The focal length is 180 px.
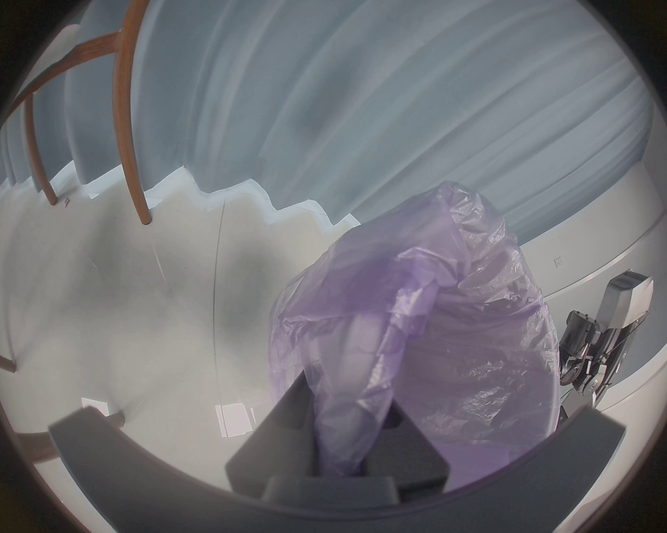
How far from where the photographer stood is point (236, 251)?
41.9 centimetres

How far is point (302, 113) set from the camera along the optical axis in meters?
0.32

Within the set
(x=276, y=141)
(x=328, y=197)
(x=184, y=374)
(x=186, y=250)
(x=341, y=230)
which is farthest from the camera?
(x=341, y=230)

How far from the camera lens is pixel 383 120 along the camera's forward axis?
0.38 metres

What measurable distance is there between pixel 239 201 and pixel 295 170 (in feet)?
0.66

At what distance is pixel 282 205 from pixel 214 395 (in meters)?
0.50

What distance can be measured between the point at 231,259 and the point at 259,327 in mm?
176

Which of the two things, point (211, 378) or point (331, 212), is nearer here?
point (211, 378)

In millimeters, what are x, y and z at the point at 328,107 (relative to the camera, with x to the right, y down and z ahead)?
(-11, -325, 289)

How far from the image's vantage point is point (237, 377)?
30.9 centimetres

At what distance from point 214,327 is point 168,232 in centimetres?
25.0

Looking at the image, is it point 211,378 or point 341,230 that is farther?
point 341,230

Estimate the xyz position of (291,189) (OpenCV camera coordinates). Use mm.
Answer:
(-110, -206, 445)

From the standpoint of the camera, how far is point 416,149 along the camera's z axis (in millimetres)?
384

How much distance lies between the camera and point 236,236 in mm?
433

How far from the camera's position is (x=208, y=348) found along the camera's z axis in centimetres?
30.0

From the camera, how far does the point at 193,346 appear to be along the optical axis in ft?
0.93

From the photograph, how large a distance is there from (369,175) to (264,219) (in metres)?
0.34

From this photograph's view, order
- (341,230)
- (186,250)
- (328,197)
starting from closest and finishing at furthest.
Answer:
(186,250), (328,197), (341,230)

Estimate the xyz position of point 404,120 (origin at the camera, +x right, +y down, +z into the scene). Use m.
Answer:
(0.182, -0.374, 0.359)

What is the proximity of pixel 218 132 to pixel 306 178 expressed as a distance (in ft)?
0.78

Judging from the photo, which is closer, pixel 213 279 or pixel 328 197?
pixel 213 279

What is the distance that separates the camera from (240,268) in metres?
0.41
